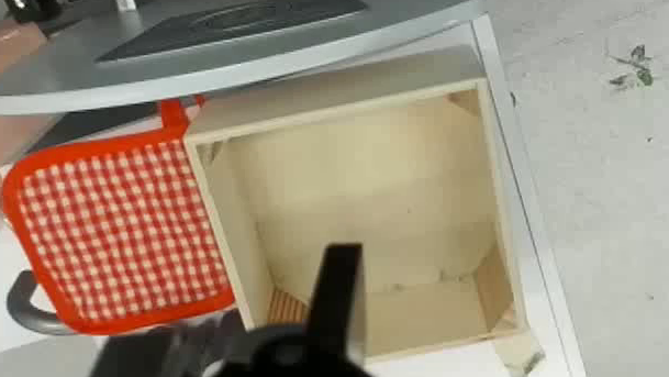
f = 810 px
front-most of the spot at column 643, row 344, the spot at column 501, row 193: The spot at column 501, row 193.
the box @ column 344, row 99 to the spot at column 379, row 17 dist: 48mm.
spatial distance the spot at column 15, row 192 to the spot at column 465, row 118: 226mm.
